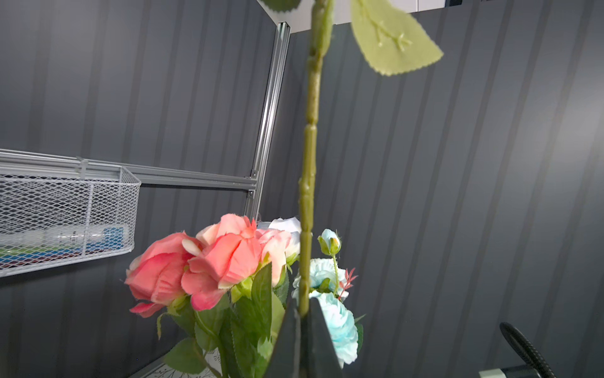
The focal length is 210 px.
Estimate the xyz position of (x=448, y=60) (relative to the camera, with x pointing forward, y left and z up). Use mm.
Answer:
(478, -331, 273)

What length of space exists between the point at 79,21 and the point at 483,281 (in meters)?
0.844

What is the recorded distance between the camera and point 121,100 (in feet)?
1.275

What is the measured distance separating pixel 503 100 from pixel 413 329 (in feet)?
1.666

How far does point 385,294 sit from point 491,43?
572mm

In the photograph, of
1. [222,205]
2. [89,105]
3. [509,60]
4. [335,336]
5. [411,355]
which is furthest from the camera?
[222,205]

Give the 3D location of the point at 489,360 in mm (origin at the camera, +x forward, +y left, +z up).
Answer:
(434, -384, -329)

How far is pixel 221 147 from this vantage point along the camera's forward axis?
0.596m

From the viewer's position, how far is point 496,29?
0.440 metres

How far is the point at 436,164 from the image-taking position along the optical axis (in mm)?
487

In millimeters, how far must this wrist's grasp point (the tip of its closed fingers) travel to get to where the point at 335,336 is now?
145

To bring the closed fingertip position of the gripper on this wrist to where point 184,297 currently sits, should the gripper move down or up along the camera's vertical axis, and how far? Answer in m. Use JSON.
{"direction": "down", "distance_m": 0.044}

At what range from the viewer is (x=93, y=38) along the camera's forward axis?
0.342m

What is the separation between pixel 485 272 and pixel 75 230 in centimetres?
73.1

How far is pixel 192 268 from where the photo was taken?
0.180 m

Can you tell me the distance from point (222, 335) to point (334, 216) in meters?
0.438

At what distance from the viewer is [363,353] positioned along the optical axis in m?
0.556

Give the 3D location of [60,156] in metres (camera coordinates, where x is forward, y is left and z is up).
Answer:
(0.340, 0.389, 0.049)

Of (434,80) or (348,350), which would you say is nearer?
(348,350)

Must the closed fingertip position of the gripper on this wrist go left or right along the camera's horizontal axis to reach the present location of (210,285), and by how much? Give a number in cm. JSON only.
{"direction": "left", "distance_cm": 7.9}

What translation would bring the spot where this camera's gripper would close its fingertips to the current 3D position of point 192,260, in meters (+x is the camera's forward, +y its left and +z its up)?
(0.072, 0.085, -0.001)

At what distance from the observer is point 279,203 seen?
2.292 ft

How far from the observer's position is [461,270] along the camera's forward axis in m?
0.459

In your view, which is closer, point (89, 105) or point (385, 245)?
point (89, 105)

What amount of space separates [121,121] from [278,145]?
1.324 feet

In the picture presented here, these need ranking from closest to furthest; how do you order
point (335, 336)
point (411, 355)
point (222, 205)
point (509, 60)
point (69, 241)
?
point (335, 336) < point (69, 241) < point (509, 60) < point (411, 355) < point (222, 205)
